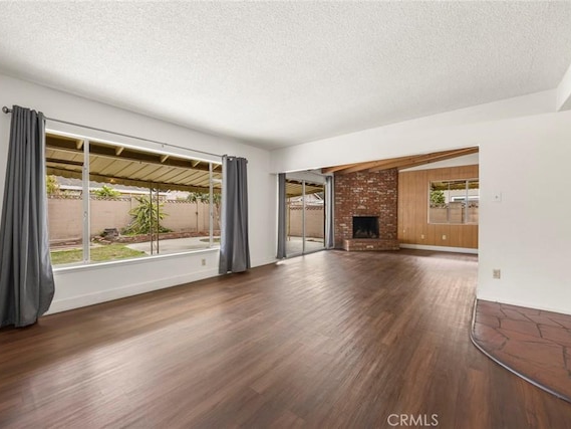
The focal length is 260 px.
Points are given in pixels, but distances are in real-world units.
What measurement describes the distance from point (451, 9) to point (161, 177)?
404 cm

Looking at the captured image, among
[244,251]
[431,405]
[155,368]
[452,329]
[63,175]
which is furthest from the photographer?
[244,251]

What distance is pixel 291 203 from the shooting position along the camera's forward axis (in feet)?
25.1

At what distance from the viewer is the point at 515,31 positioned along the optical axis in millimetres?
2030

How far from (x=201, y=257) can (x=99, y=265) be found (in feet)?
5.04

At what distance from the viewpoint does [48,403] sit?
1.49m

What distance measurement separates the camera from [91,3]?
5.36 feet

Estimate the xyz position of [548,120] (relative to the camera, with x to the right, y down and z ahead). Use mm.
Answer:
(2992, -1078, 3085)

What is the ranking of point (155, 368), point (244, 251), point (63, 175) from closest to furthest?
point (155, 368) < point (63, 175) < point (244, 251)

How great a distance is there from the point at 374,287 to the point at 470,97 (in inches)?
109

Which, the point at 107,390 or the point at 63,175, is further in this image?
the point at 63,175

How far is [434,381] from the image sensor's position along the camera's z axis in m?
1.78

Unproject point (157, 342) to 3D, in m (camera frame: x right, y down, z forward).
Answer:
(-1.14, 1.13, 2.24)

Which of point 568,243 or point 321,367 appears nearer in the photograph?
point 321,367

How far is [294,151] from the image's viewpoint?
213 inches

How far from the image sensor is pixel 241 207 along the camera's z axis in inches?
192

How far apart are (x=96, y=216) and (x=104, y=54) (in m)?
2.07

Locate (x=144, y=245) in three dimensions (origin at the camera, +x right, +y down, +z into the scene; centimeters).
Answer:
(-224, 49, 399)

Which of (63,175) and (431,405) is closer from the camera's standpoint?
(431,405)

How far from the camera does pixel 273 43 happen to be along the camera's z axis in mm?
2073

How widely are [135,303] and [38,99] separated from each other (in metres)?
2.55

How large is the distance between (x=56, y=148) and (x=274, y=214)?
392 cm

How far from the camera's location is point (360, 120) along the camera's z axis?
3901mm
